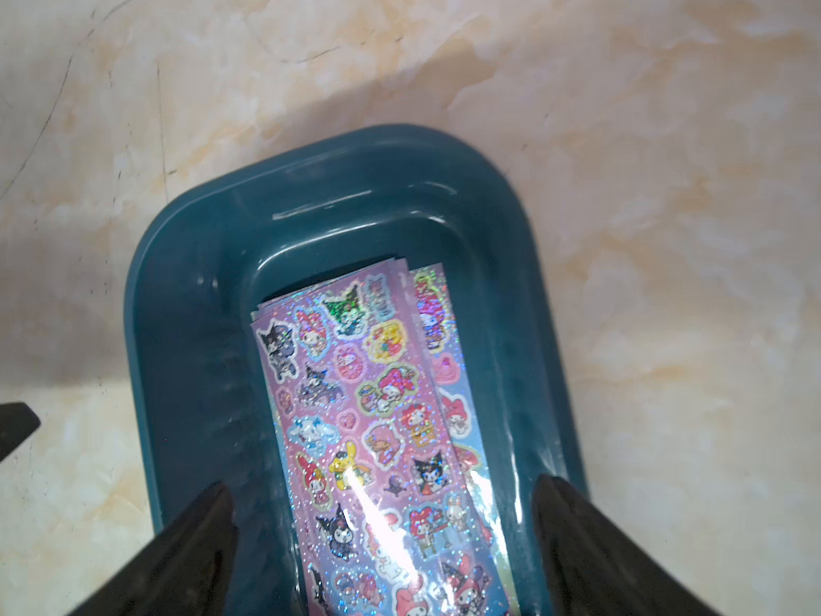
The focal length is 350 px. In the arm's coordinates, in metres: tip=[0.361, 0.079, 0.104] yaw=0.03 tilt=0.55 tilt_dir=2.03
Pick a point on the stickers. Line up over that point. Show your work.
Stickers: at (375, 420)
Where the gripper would land: (428, 414)
Error right in the image ≈ -0.027 m
Error up in the image ≈ -0.004 m
Image right, in the arm's axes = (cos(yaw), sin(yaw)) = (cos(0.03), sin(0.03)) = (1.000, 0.030)
Image up, in the arm's axes = (-sin(yaw), cos(yaw)) = (-0.030, 1.000)
Move = error right * image right + error up * image up = -0.027 * (1.000, 0.030) + (-0.004) * (-0.030, 1.000) = (-0.027, -0.005) m
New position = tip + move = (0.361, 0.079) + (-0.027, -0.005) = (0.334, 0.074) m
Length of the move = sqrt((-0.027)^2 + (-0.005)^2) = 0.027 m
Lined up before the move (within 0.02 m)? 0.027 >= 0.02, so no
